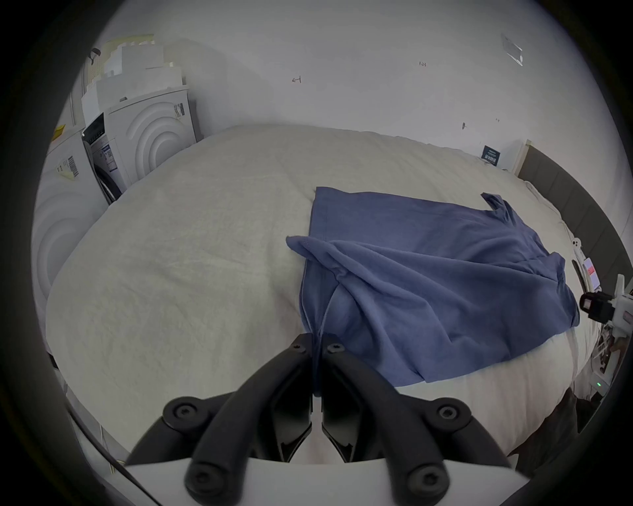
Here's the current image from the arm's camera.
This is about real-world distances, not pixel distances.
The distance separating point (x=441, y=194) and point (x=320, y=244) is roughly 341 mm.
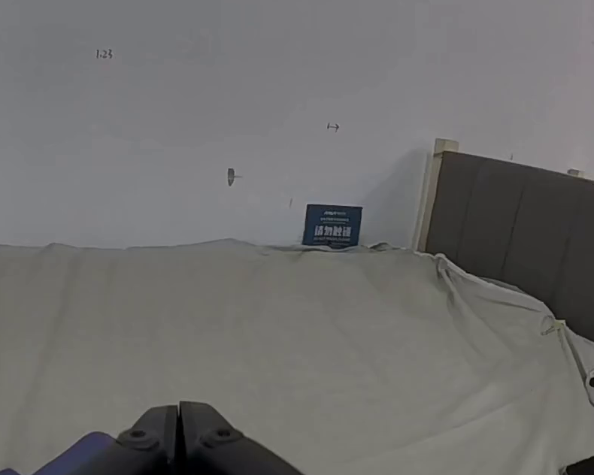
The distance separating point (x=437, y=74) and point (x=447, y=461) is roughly 1117 mm.
